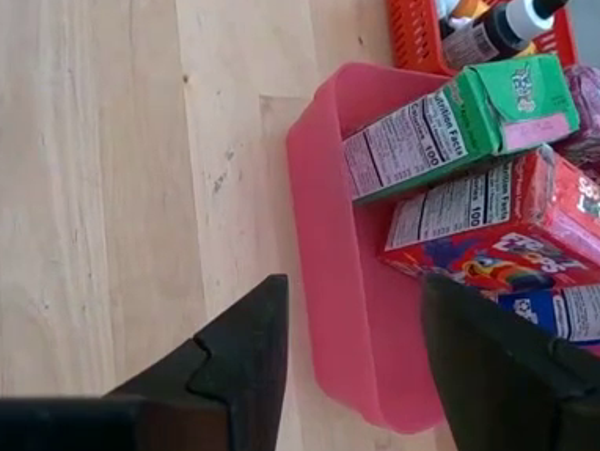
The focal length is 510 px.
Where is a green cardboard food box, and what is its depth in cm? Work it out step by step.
Location: (501, 110)
Edges: (442, 87), (468, 166)
Span in pixels = sqrt((468 - 442)**2 + (166 - 87)**2) = 83 px
Real span ~ 3.8 cm
Distance = focal length * real span / span in pixels = 510 * 3.8 / 83 = 23.3 cm
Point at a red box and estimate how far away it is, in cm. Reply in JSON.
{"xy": [515, 228], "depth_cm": 23.7}
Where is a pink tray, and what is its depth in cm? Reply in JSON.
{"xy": [362, 297], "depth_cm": 23.6}
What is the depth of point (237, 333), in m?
0.076
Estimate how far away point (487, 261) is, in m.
0.278
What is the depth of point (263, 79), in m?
0.314
